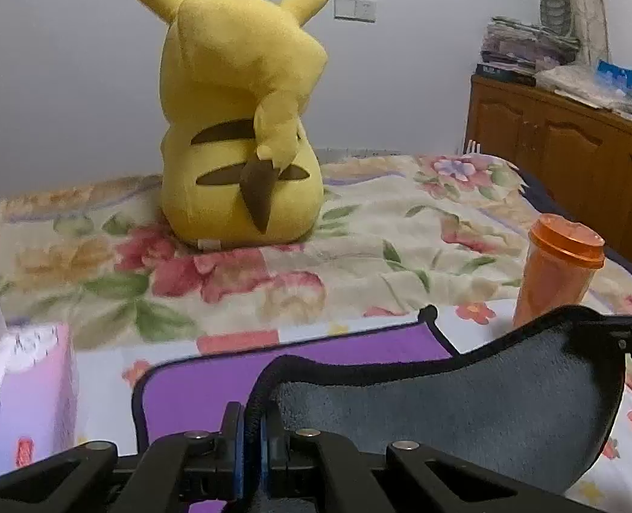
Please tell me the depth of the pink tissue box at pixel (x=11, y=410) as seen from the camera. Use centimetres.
Approx. 21.6 cm.
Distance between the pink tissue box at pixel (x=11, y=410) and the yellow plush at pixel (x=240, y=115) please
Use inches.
Approx. 17.8 in.
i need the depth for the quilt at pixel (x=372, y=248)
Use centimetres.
Approx. 64.9 cm.
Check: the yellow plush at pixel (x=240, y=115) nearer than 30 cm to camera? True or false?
False.
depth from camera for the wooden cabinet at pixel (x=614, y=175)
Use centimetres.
Approx. 124.1 cm.
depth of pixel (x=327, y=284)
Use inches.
Approx. 22.0 in.
